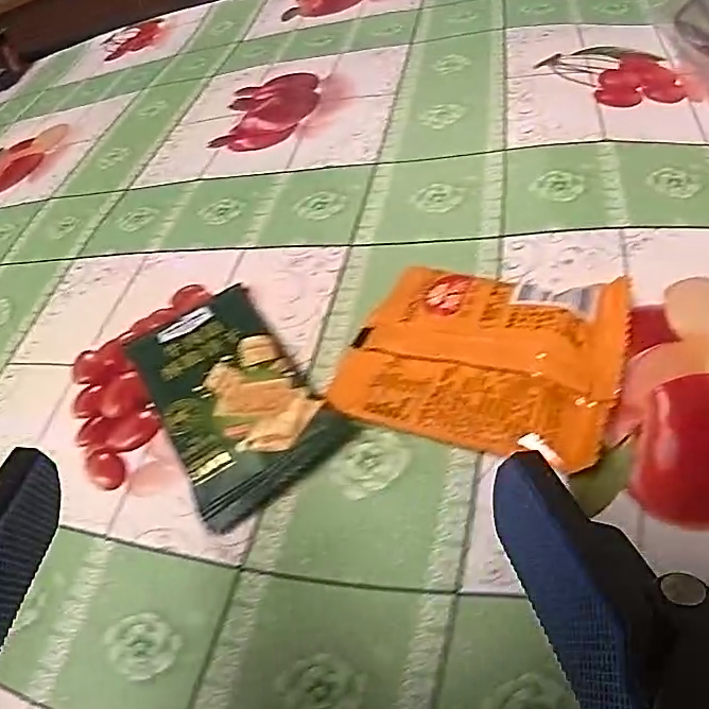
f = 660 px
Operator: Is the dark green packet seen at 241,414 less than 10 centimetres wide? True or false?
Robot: true
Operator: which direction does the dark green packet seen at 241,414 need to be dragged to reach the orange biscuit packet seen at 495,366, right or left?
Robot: right
